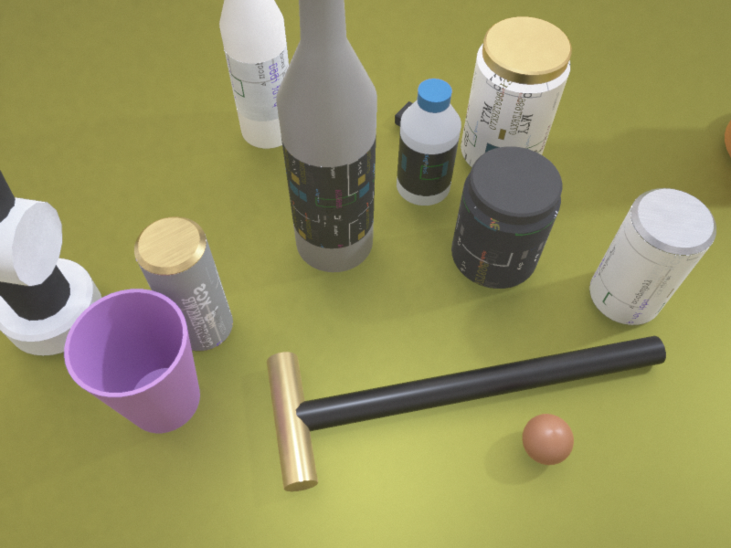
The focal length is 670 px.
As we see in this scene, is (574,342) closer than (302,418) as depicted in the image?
No

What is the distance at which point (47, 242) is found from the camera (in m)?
0.52

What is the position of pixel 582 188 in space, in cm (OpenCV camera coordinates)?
(22.7, -8.9, 70.0)

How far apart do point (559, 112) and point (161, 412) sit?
53.6cm

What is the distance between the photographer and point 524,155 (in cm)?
57.1

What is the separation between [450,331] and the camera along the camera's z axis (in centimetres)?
60.8

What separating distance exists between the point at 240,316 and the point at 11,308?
190 mm

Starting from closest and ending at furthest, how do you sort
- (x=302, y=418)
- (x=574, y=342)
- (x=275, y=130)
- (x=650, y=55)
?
(x=302, y=418) < (x=574, y=342) < (x=275, y=130) < (x=650, y=55)

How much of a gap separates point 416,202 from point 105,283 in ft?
1.03

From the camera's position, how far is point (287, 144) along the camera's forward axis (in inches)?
20.36

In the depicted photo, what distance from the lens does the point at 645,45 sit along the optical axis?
32.43 inches

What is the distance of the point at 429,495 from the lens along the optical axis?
20.83 inches

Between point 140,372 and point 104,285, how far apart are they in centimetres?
11.0

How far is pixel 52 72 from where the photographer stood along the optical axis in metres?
0.79

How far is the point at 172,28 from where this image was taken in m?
0.83

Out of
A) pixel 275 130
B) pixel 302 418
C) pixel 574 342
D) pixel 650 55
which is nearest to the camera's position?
pixel 302 418

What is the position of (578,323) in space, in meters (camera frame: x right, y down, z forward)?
(0.196, 0.046, 0.613)

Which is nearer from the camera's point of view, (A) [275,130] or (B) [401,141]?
(B) [401,141]

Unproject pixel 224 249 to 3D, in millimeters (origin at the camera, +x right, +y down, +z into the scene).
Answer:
(-138, -24, 655)

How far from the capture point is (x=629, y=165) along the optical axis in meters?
0.72

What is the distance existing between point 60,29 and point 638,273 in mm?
732

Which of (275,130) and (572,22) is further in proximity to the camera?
(572,22)

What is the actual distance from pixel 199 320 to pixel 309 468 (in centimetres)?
14.9
